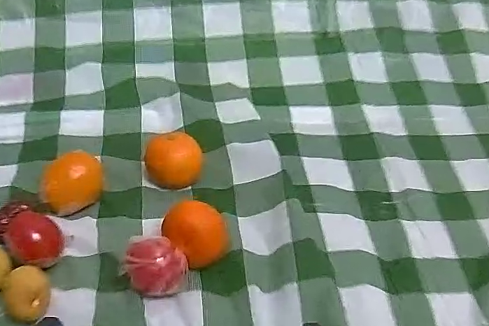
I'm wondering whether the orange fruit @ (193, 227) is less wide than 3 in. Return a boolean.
true
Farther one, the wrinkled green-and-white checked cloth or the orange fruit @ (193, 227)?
the wrinkled green-and-white checked cloth
